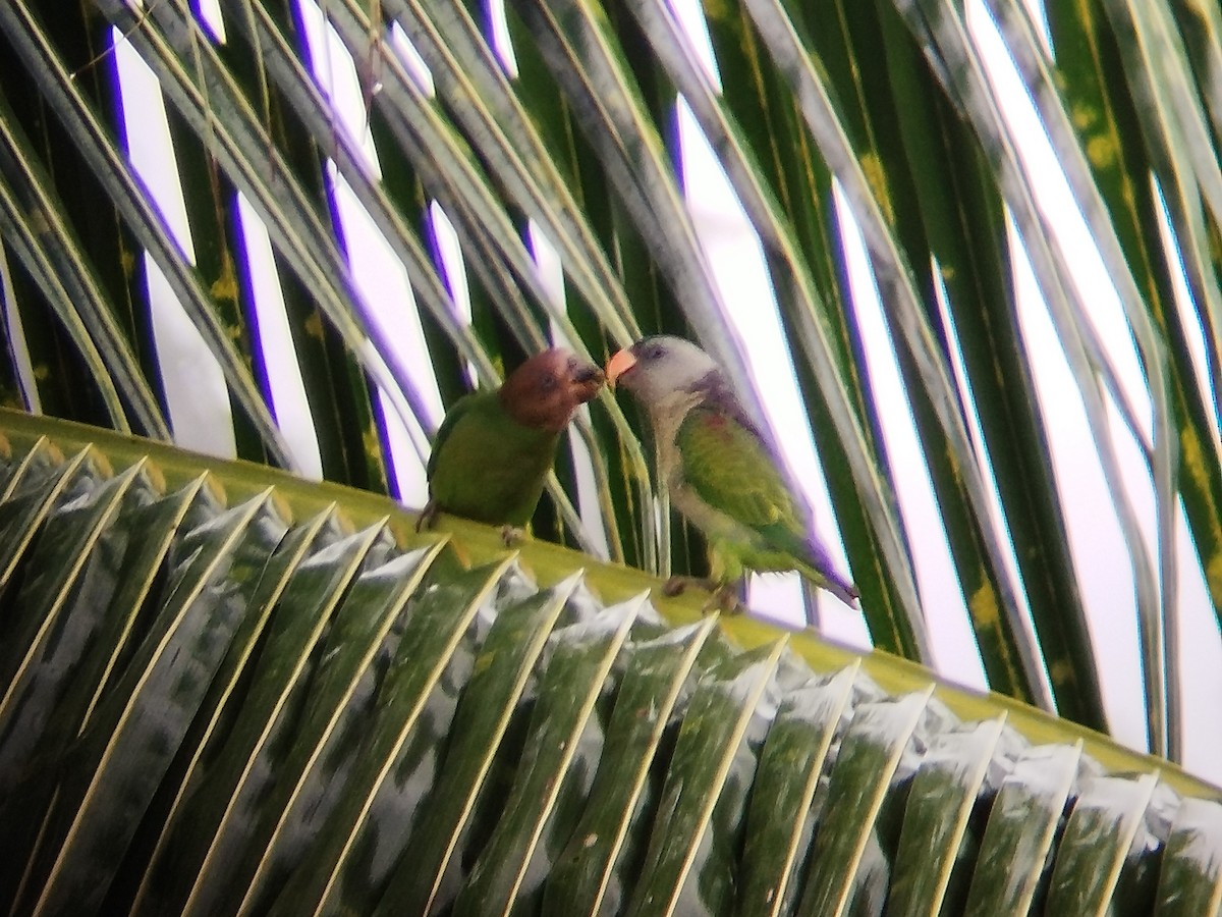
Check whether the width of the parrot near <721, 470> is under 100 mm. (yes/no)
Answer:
Yes
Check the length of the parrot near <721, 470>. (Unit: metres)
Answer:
0.155 m
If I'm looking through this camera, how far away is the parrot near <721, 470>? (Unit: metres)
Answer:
0.683 m
